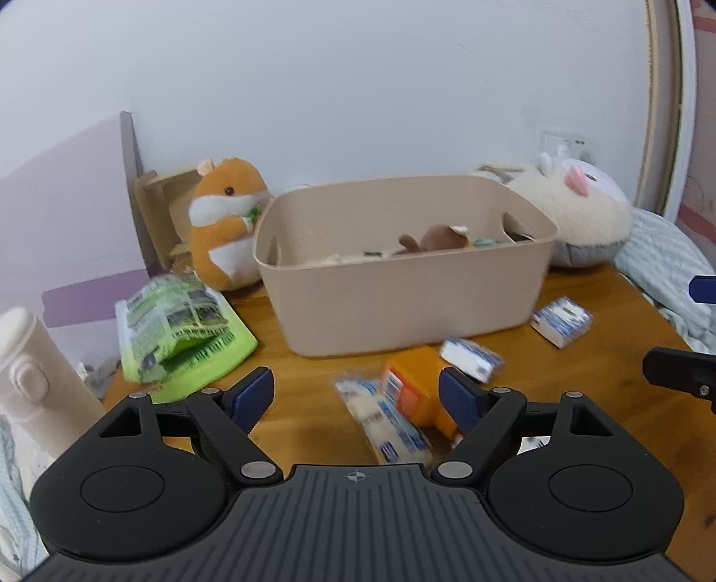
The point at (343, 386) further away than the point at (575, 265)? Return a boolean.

False

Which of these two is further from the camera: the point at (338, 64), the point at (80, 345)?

The point at (80, 345)

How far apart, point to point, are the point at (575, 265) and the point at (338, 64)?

Approximately 49.1 cm

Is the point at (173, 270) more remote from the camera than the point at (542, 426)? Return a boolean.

True

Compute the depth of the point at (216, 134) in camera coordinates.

Approximately 51.0 cm

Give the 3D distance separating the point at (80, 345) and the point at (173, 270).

Approximately 37.6 cm

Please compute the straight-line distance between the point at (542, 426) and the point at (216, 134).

Approximately 61.6 cm

